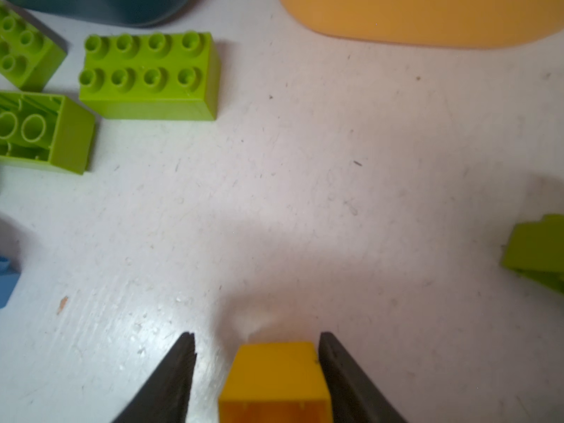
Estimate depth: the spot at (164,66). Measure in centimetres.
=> 10.4
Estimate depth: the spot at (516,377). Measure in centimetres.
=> 10.7
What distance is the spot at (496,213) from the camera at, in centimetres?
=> 11.5
